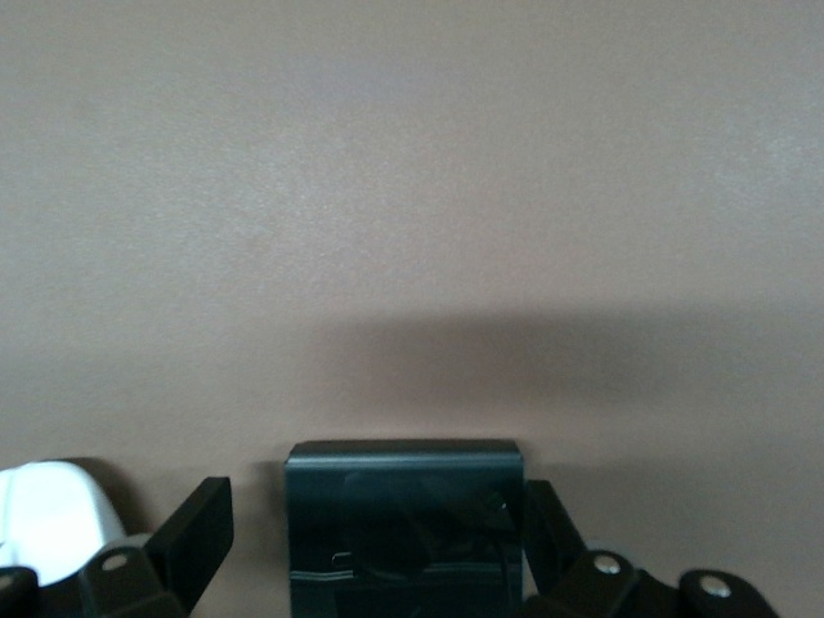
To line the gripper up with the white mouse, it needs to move 0.098 meters to the left.
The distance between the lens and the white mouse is 0.150 meters.
